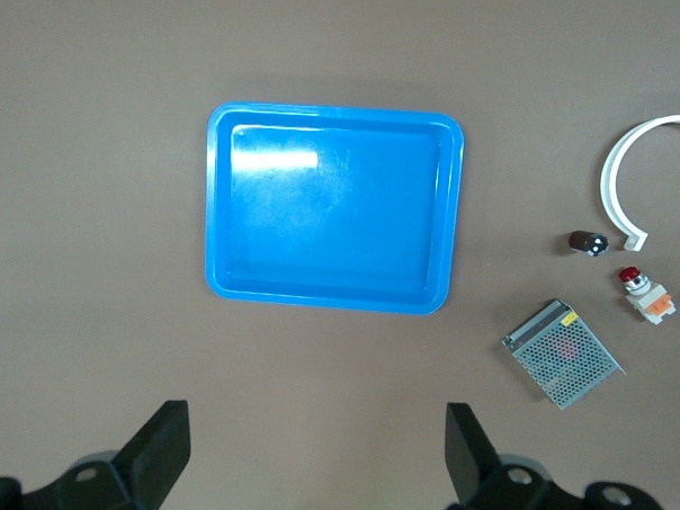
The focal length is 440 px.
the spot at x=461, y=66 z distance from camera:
573 millimeters
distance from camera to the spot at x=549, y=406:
631 millimeters
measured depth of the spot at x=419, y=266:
612 millimeters
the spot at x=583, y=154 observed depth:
579 millimeters
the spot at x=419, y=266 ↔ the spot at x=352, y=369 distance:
181 millimeters
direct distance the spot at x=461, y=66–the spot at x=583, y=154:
202 millimeters
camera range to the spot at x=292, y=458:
668 millimeters
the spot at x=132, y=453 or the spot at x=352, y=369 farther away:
the spot at x=352, y=369
